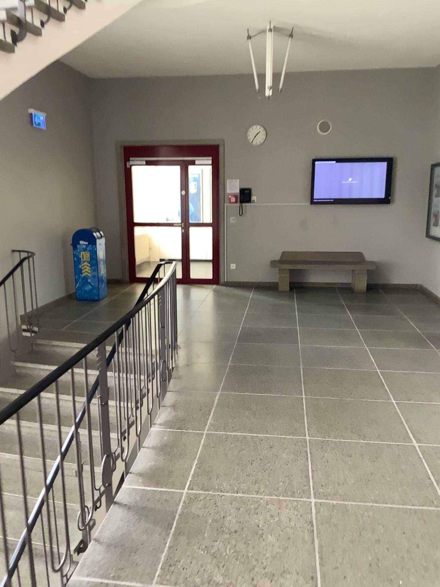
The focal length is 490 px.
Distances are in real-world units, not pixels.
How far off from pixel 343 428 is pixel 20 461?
80.7 inches

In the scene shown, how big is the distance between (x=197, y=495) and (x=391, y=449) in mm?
1287

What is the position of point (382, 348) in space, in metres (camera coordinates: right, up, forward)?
(1.67, -0.63, 4.98)

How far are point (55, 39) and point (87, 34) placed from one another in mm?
328

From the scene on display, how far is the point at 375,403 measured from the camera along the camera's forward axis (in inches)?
147

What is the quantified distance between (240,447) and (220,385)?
3.30 ft

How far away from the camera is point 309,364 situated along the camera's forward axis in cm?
456

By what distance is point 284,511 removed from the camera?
2492 millimetres

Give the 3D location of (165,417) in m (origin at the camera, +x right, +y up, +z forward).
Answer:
(-0.39, -0.94, 3.52)

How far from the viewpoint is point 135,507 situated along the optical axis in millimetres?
2537

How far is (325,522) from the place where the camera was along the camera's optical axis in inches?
94.6

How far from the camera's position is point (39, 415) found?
8.07ft

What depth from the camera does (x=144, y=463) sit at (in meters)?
2.95

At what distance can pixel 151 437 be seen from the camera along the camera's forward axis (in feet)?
10.6

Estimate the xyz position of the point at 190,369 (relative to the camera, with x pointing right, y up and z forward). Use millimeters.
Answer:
(-263, -747, 4453)

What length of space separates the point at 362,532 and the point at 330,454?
703mm

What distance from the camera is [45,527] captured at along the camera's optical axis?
2.30 meters
